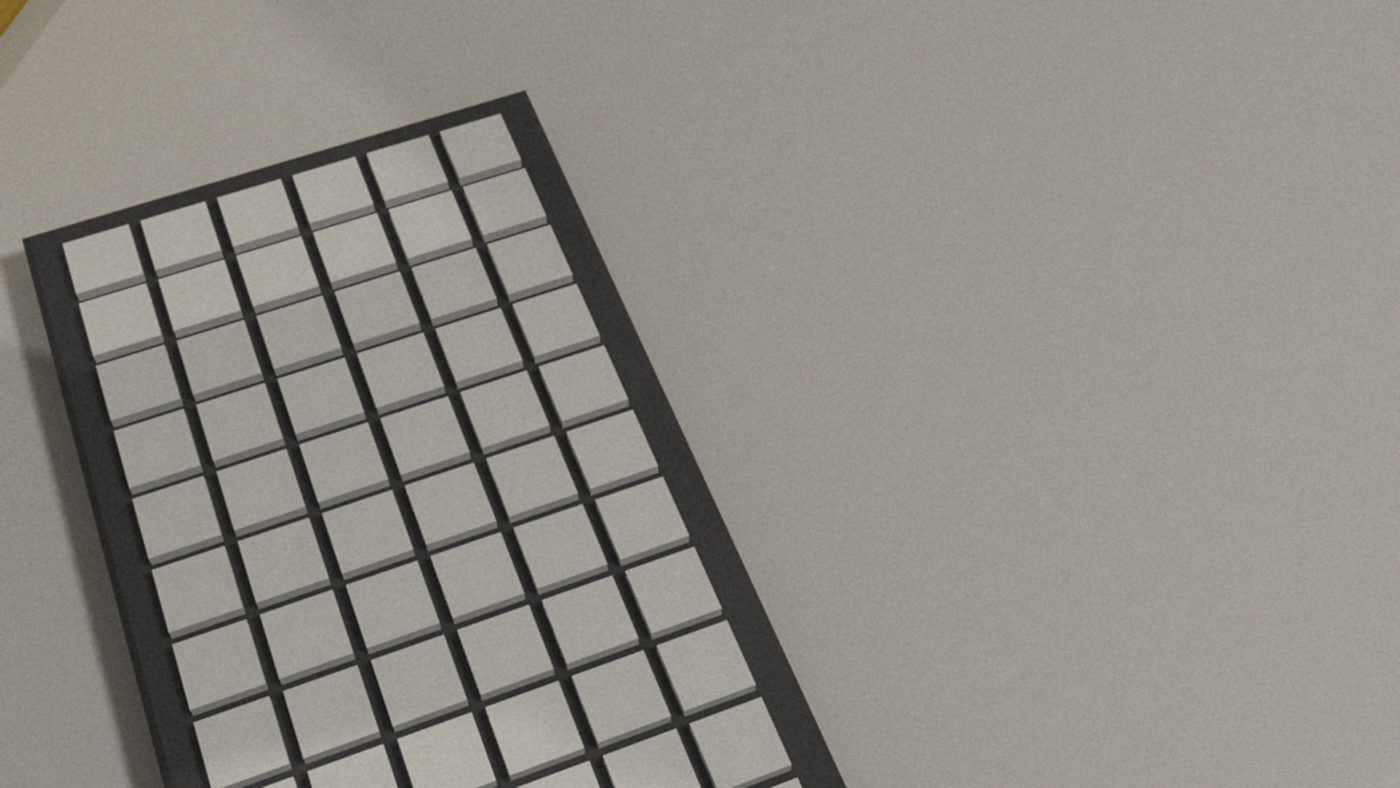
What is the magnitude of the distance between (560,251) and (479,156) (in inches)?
1.43

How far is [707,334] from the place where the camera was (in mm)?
472

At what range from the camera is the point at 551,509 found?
0.429 meters

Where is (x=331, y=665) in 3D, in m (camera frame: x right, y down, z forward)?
(-0.078, 0.057, 0.408)

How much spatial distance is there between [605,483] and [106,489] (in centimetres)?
11.2

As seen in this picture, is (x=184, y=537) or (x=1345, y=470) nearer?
(x=184, y=537)

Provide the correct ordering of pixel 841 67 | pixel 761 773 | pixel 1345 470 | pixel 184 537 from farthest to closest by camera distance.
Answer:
1. pixel 841 67
2. pixel 1345 470
3. pixel 184 537
4. pixel 761 773

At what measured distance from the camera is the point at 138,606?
1.367ft

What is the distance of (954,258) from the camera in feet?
1.588

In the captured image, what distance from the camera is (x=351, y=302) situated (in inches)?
17.96

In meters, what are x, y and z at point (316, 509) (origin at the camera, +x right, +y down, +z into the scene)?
(-0.085, 0.026, 0.429)

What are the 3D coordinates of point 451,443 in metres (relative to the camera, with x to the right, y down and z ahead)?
(-0.056, 0.011, 0.435)

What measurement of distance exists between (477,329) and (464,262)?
2.0 centimetres

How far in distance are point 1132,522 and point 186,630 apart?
0.695 feet

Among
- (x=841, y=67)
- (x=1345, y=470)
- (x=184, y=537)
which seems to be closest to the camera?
(x=184, y=537)

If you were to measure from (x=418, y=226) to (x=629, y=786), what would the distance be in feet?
0.500

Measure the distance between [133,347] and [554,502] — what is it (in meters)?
0.108

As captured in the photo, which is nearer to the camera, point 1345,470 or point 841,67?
point 1345,470

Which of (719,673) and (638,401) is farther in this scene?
(638,401)

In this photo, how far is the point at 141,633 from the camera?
1.355 feet

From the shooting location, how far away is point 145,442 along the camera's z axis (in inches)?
17.14

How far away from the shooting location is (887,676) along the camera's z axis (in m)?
0.423

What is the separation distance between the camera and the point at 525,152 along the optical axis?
0.485m
